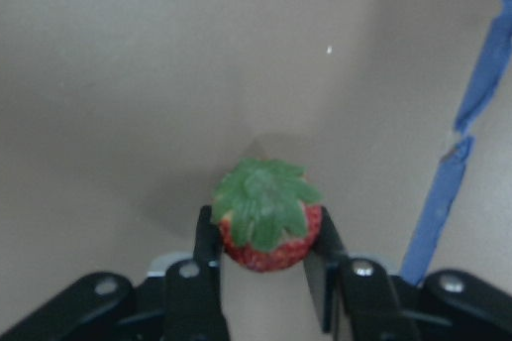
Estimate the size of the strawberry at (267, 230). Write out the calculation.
Actual span ≈ 3.4 cm
Endpoints: (267, 161), (267, 271)
Span in pixels = 271 - 161 = 110 px
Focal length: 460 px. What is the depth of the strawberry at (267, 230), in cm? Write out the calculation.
Distance from the camera = focal length · actual span / span in pixels = 460 · 3.4 / 110 = 14.2 cm
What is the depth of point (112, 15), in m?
0.133
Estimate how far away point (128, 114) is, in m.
0.144
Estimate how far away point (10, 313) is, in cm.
16.9
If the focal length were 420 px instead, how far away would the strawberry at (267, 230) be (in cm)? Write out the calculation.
Distance from the camera = focal length · actual span / span in pixels = 420 · 3.4 / 110 = 13.0 cm
